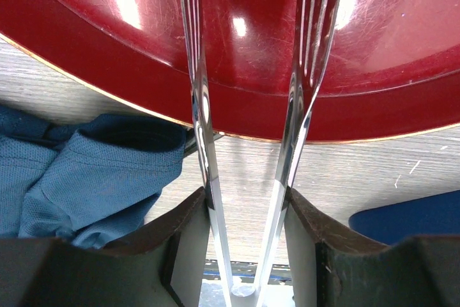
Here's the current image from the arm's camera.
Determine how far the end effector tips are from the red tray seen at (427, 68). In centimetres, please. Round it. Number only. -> 11
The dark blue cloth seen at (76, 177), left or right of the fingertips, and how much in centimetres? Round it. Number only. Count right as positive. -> -10
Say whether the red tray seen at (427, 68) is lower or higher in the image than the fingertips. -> higher
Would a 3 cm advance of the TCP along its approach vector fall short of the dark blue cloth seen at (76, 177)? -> nope
